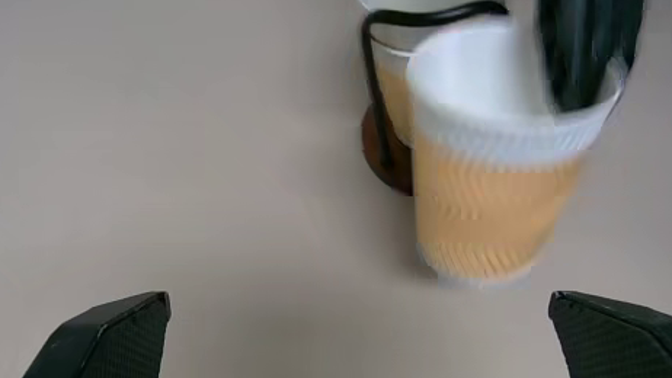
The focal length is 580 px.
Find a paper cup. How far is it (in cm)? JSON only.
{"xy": [496, 157], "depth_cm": 19.8}
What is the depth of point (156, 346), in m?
0.097
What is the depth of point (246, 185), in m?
0.382
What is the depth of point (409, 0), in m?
0.290
